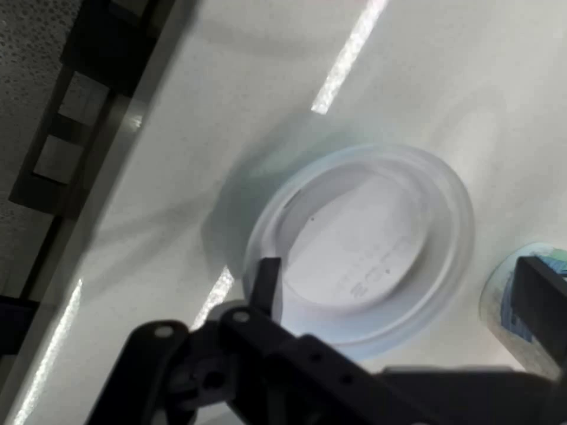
- How much further away from here is the spot at pixel (476, 332) than the spot at pixel (132, 179)?
Options: 10.3 cm | 16.8 cm
- 10.3 cm
- How far are the spot at pixel (208, 393) and the spot at pixel (476, 332) from each other?
Options: 18.6 cm | 30.9 cm
- 18.6 cm
- Camera distance of the spot at pixel (285, 23)?
Options: 23.3 cm | 39.7 cm | 8.1 cm | 13.7 cm
- 13.7 cm
- Tell me the distance from the camera to the spot at pixel (208, 393).
Options: 45.0 cm | 88.2 cm | 23.0 cm | 11.7 cm
- 11.7 cm
- distance from camera to the spot at pixel (419, 236)?
Options: 19.3 cm | 35.9 cm | 10.3 cm
- 19.3 cm
- The spot at pixel (321, 307) or the spot at pixel (188, 161), which one's closer?
Options: the spot at pixel (321, 307) | the spot at pixel (188, 161)
- the spot at pixel (188, 161)
